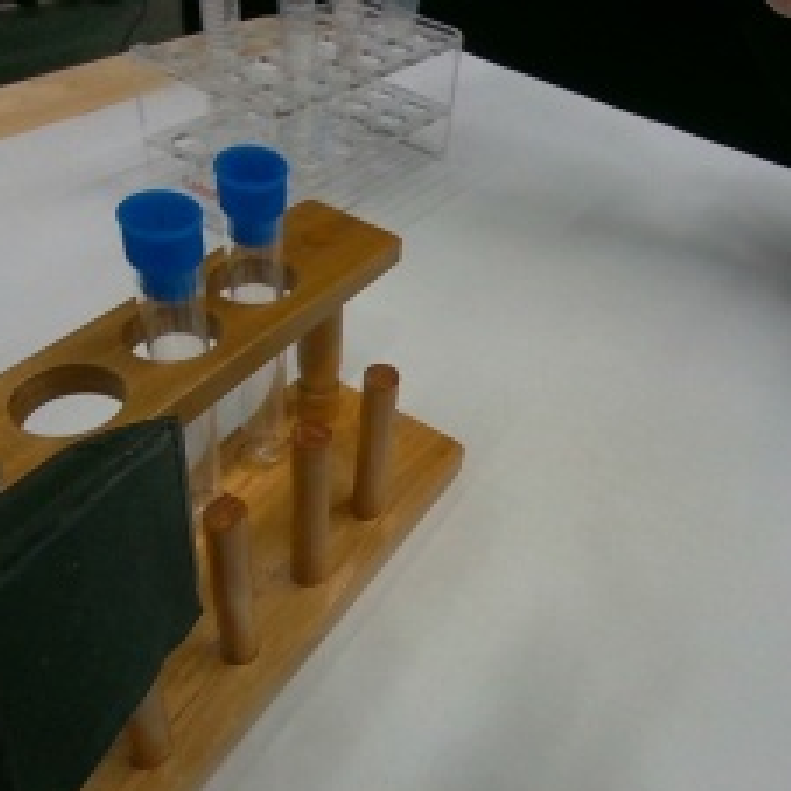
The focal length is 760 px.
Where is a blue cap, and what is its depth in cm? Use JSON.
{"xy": [253, 169], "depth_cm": 17.3}
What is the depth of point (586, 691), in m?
0.225
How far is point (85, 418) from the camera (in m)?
0.271
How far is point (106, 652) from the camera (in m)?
0.071
